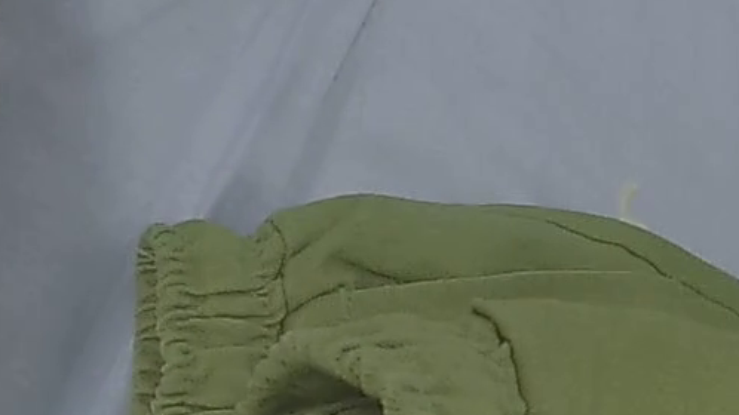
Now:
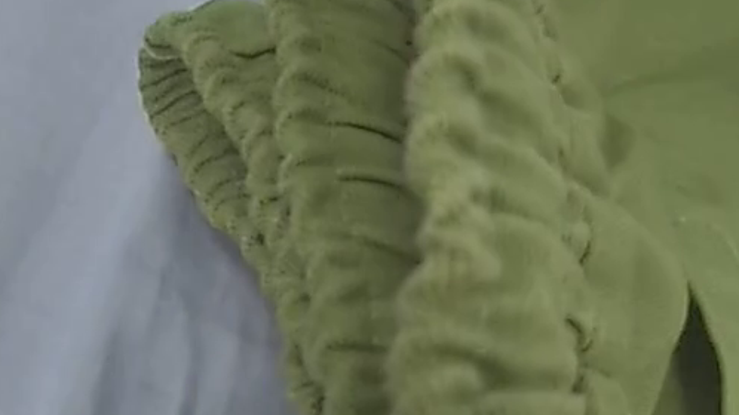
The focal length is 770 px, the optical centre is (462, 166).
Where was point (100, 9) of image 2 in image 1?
[117, 212]
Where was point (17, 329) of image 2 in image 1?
out of view
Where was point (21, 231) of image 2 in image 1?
[64, 391]
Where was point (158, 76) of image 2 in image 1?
[157, 279]
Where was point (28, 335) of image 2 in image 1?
out of view
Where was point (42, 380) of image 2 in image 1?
out of view
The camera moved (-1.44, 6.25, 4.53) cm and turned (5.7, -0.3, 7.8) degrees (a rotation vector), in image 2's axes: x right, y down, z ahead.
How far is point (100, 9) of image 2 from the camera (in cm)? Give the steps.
In image 1: (117, 212)
Lens distortion: too large to triangulate
Estimated depth: about 11.7 cm
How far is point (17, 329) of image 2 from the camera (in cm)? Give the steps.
In image 1: out of view, so can't triangulate
Estimated depth: about 8.9 cm
